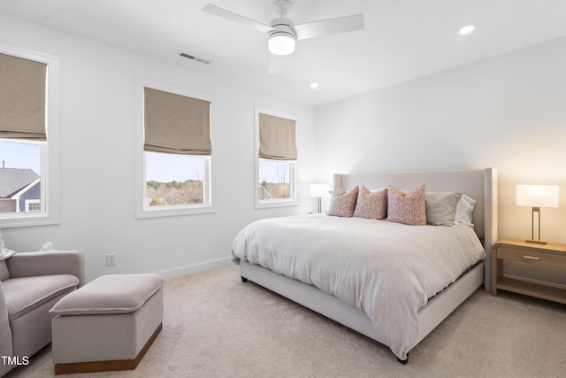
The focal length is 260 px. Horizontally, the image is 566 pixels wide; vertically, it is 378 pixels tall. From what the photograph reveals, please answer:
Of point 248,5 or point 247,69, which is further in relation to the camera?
point 247,69

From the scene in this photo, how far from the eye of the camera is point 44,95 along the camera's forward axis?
255cm

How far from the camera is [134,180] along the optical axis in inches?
122

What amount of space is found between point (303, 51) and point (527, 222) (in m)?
3.22

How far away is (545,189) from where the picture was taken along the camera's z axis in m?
2.55

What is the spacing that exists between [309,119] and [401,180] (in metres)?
2.19

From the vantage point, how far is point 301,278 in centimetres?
232

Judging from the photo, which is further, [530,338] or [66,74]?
[66,74]

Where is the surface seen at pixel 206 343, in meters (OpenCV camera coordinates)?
(-0.57, 1.15, 1.97)

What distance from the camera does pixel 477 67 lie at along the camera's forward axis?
10.9ft

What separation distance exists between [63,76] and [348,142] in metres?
4.00

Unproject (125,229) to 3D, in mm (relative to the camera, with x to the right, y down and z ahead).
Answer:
(-1804, 465, 3016)

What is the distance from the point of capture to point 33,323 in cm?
174

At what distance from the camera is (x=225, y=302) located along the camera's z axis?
2.65 m

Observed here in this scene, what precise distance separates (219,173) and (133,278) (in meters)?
2.08

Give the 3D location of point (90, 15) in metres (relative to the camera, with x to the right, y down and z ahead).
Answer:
(-1.75, -1.57, 2.40)

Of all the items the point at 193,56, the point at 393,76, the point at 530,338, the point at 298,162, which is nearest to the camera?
the point at 530,338

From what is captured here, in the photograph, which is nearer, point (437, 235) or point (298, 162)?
point (437, 235)

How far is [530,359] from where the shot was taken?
5.81ft

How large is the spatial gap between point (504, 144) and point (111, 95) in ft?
15.0

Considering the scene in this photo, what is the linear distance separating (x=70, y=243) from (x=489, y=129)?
4.89 metres

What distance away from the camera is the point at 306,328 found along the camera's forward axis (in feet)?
7.09

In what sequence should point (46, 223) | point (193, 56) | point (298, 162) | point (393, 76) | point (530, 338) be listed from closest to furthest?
point (530, 338) < point (46, 223) < point (193, 56) < point (393, 76) < point (298, 162)
